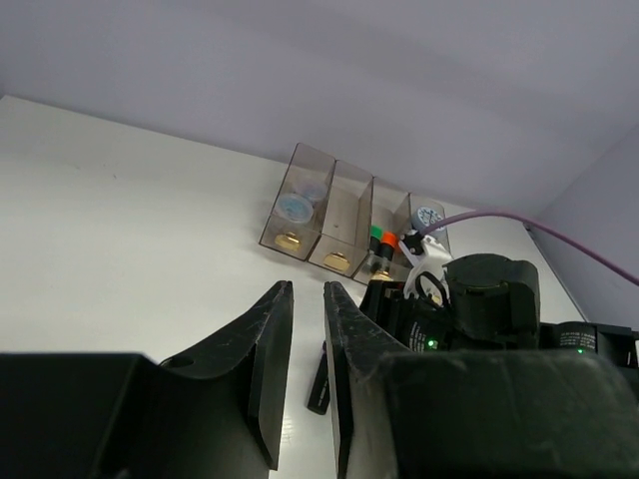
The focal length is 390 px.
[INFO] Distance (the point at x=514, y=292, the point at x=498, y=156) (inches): 25.0
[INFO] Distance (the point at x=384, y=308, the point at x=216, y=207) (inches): 13.4
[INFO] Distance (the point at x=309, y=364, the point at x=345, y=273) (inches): 6.7
